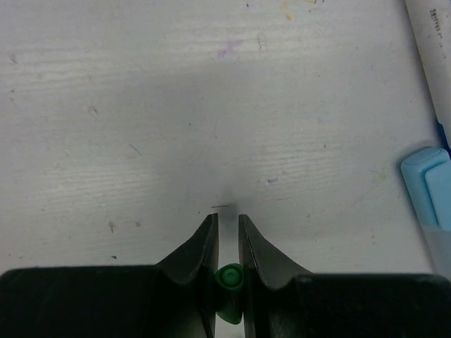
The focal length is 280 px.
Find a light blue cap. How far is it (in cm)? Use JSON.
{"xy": [426, 169], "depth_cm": 14.2}
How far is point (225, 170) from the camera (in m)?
0.151
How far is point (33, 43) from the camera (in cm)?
12.7
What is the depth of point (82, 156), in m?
0.144
